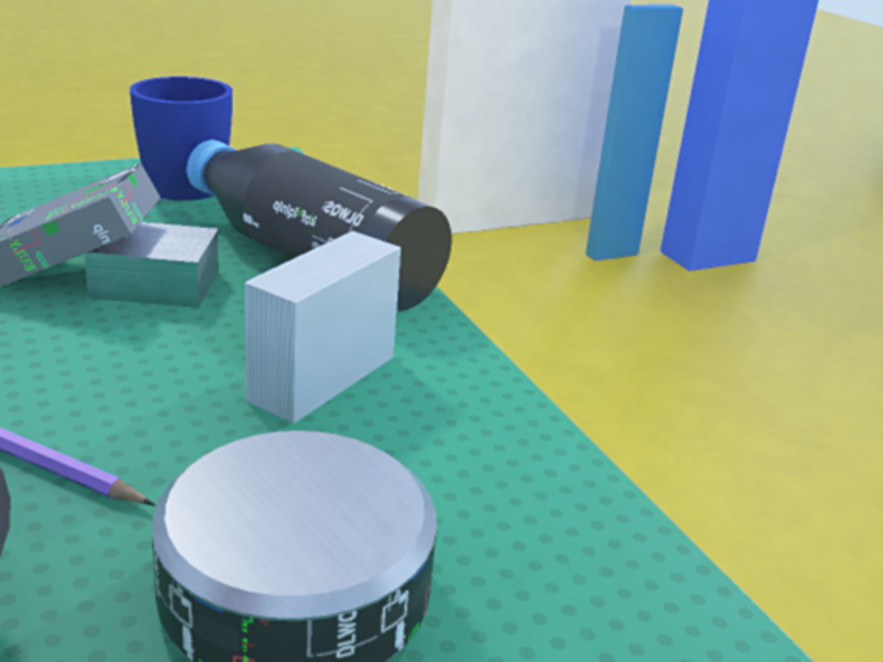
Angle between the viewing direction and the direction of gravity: 62°
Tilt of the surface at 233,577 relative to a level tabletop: 1°
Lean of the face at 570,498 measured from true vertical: 90°
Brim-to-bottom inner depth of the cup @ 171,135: 2.3 inches
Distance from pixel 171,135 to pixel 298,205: 4.9 inches
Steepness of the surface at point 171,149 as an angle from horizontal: 84°
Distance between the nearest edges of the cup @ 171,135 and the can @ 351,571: 11.5 inches
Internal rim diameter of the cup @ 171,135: 2.1 inches
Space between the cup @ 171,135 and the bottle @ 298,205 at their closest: 0.3 inches
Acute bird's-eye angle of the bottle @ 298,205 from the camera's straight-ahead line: 51°
